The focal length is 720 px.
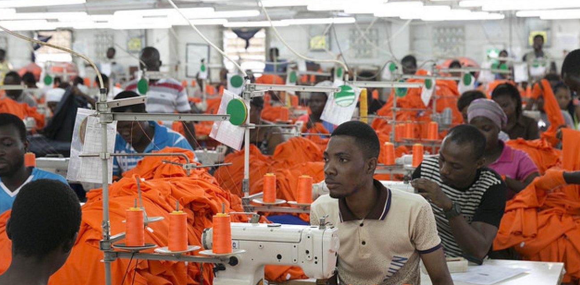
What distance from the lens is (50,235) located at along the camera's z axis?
76.5 inches

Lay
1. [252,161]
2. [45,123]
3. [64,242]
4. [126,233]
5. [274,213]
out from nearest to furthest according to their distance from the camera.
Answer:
[64,242] < [126,233] < [274,213] < [252,161] < [45,123]

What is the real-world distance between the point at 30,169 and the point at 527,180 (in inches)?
120

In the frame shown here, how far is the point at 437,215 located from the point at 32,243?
87.8 inches

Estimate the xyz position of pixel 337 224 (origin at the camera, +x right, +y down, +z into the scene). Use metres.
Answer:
(0.19, 0.32, 2.83)

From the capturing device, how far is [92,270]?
2.84 m

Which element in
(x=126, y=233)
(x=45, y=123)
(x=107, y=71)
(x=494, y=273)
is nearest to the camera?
(x=126, y=233)

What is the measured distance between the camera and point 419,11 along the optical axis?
301 inches

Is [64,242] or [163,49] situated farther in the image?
[163,49]

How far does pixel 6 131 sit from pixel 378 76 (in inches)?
472

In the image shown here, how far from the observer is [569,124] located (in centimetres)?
764

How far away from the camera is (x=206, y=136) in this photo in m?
8.20

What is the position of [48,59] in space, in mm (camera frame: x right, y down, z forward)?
(-4471, -1535, 13429)

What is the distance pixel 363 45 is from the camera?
1712cm

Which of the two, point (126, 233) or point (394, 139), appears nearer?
point (126, 233)

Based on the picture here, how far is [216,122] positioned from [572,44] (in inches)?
540

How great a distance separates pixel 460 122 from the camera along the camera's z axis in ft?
26.4

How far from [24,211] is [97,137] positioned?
64 cm

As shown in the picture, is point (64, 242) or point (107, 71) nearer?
point (64, 242)

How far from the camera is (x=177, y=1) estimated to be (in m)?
9.19

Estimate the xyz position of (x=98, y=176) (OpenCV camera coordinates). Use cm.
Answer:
(-69, 12, 263)

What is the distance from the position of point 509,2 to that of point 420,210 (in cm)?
462

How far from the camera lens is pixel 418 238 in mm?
2748
